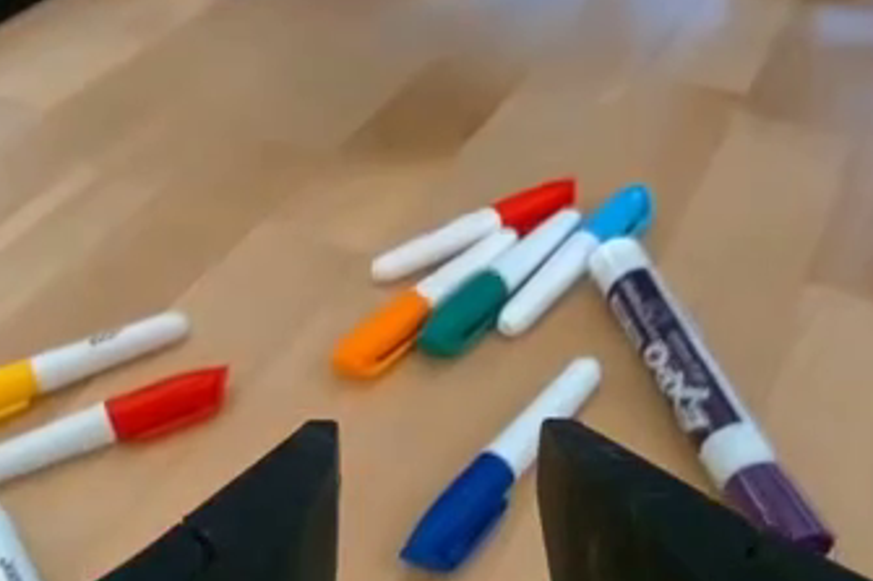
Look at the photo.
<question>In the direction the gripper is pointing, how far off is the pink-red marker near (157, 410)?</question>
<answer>approximately 13.0 centimetres</answer>
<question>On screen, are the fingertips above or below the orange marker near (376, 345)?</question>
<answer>below</answer>
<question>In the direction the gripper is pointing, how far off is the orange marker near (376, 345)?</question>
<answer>approximately 14.9 centimetres</answer>
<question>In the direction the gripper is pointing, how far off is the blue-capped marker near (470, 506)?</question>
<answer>approximately 9.2 centimetres</answer>
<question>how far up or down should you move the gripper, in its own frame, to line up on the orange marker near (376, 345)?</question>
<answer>down by 4.4 centimetres</answer>
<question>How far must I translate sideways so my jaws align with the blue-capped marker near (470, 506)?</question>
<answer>right by 2.3 centimetres</answer>
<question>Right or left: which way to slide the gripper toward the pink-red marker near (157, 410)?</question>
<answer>left</answer>
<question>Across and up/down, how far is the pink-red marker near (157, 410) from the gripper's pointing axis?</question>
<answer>left by 6.5 centimetres, down by 5.7 centimetres</answer>
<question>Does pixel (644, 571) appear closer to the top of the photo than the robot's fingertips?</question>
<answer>no</answer>
